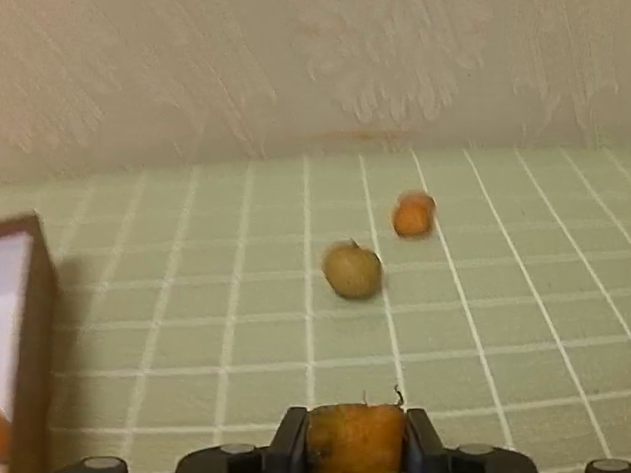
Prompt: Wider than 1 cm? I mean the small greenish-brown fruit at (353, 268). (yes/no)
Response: Yes.

